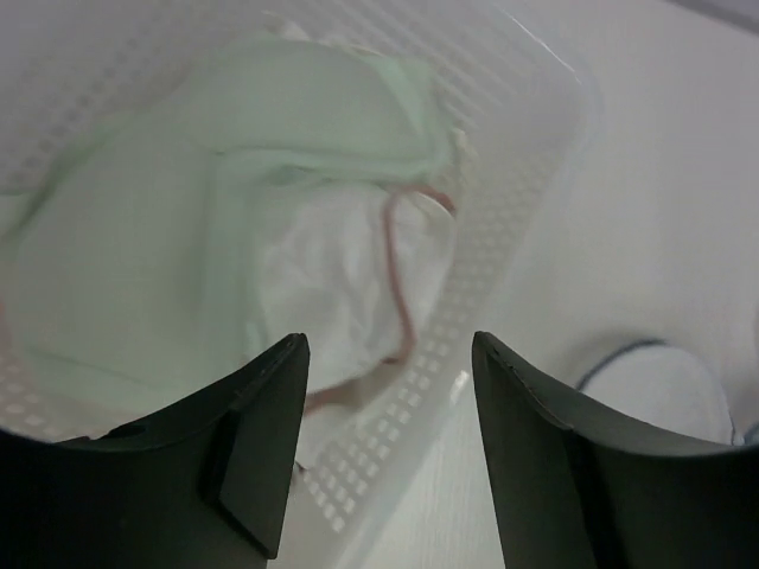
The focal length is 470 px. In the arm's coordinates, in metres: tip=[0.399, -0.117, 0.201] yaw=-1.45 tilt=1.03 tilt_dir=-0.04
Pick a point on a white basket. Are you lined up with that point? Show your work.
White basket: pixel (99, 56)
Going straight down, the gripper lands at: (347, 346)
Error right in the picture: about -0.130 m
Error up in the picture: about 0.149 m
Picture right, in the arm's axes = (cos(yaw), sin(yaw)) = (cos(-1.45), sin(-1.45)) = (0.121, -0.993)
Picture up, in the arm's axes = (-sin(yaw), cos(yaw)) = (0.993, 0.121)
Move = error right * picture right + error up * picture up = -0.130 * (0.121, -0.993) + 0.149 * (0.993, 0.121) = (0.132, 0.147) m
Goal = tip + move = (0.399, -0.117) + (0.132, 0.147) = (0.531, 0.030) m
Length of the move = sqrt(0.132^2 + 0.147^2) = 0.198 m
Lined up (within 0.02 m)? 0.198 >= 0.02, so no
